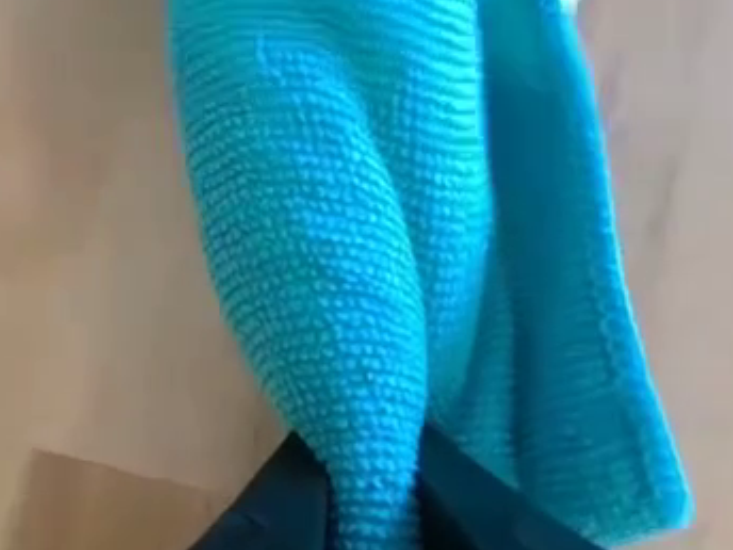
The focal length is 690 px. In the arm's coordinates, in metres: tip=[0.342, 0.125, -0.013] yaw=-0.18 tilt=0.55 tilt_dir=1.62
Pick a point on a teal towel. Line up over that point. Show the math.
Teal towel: at (384, 86)
Spot straight below the gripper: (357, 452)
Gap right in the picture ≈ 0.005 m
Gap up in the picture ≈ 0.052 m
Picture right, in the arm's axes = (cos(yaw), sin(yaw)) = (cos(-0.18), sin(-0.18)) = (0.984, -0.179)
Picture up, in the arm's axes = (-sin(yaw), cos(yaw)) = (0.179, 0.984)
Move = gap right × picture right + gap up × picture up = 0.005 × (0.984, -0.179) + 0.052 × (0.179, 0.984) = (0.014, 0.050) m
Goal = tip + move = (0.342, 0.125) + (0.014, 0.050) = (0.356, 0.175) m
Distance to move = √(0.014² + 0.050²) = 0.052 m
Already lined up (within 0.02 m)? 0.052 ≥ 0.02, so no
